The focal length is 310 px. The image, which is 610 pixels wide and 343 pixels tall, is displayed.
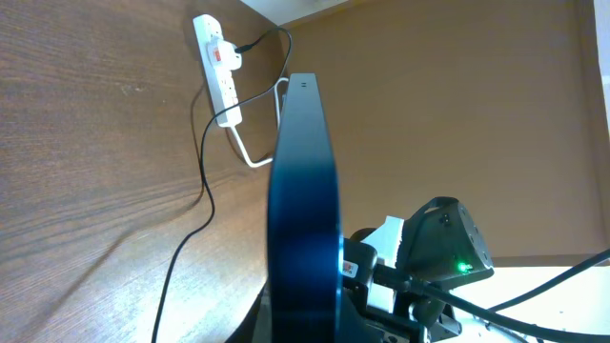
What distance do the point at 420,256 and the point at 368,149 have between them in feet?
2.24

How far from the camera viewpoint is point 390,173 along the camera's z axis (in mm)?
897

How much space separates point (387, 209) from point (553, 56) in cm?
55.2

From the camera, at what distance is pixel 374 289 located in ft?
0.62

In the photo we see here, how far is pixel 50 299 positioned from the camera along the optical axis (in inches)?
11.18

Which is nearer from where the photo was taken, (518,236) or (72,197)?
(72,197)

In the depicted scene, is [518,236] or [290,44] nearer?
[518,236]

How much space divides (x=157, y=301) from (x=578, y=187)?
944 mm

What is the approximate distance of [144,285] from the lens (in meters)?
0.38

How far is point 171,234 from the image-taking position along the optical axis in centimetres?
43.1

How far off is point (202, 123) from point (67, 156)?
24.0 cm

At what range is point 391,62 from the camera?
845 millimetres

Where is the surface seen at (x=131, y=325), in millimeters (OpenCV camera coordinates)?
(-202, 177, 354)

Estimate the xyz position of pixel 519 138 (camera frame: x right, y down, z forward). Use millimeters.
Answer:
(543, -85, 778)

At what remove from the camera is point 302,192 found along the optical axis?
0.06m

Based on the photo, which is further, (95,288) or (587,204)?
(587,204)

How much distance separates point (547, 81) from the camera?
741 millimetres

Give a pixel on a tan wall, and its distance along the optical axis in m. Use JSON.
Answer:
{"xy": [477, 113], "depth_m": 0.798}
